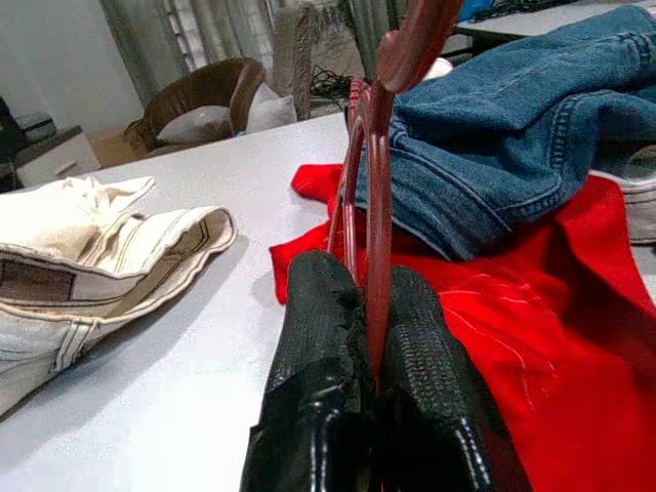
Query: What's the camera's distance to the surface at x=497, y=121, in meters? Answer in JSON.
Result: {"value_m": 0.222}
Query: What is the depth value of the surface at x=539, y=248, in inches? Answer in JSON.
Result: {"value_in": 8.6}
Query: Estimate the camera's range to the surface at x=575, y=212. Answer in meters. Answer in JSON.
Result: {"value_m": 0.217}
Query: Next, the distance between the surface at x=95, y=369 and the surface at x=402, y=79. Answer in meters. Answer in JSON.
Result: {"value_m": 0.274}
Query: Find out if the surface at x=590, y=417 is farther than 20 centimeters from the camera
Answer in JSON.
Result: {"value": false}
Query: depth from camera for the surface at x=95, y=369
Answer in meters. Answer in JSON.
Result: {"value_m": 0.261}
